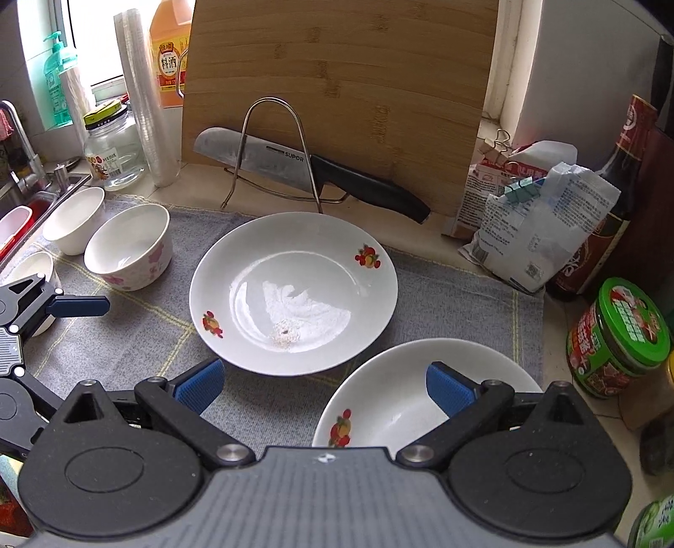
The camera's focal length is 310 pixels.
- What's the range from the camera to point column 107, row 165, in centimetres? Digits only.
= 40.7
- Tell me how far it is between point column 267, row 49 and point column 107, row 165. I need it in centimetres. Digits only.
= 34.2
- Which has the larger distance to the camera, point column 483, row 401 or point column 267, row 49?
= point column 267, row 49
